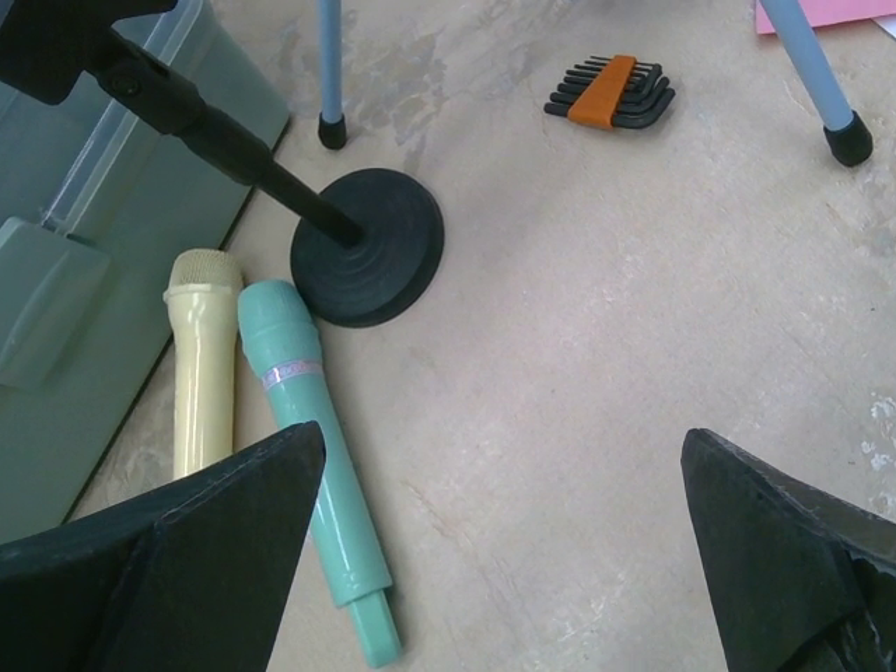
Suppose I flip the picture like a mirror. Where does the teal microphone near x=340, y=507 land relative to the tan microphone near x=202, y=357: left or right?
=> left
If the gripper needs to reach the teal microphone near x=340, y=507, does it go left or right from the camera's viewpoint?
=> left
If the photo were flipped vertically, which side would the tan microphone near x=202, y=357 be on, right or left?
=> left
